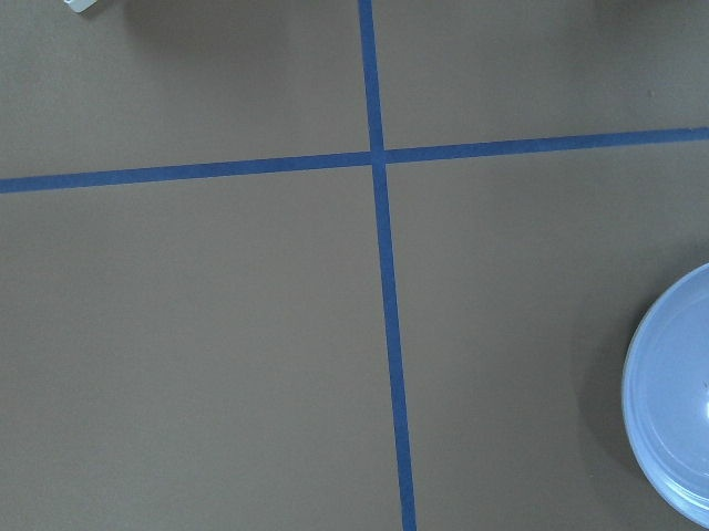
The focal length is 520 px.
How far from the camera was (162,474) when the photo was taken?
36.3 centimetres

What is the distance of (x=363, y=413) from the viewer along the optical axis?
0.37 meters

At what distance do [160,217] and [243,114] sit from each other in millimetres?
94

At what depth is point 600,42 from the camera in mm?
377

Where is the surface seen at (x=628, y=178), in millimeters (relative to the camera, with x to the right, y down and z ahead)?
(201, -66, 378)

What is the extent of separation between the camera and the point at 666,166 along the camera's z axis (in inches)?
14.92

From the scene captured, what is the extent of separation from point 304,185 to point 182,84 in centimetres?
11.1

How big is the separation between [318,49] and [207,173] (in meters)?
0.12

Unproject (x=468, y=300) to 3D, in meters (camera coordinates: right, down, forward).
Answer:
(0.082, 0.023, 0.372)

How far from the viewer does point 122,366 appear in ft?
1.19

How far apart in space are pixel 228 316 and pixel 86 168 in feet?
0.47

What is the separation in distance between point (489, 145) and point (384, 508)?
27.2cm

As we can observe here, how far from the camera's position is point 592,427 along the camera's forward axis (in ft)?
1.24

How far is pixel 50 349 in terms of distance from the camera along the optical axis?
0.36 meters

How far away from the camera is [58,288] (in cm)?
36.0

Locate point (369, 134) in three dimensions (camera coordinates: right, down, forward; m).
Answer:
(0.010, -0.096, 0.369)

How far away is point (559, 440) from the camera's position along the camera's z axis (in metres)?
0.38

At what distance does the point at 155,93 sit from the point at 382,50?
16.4cm
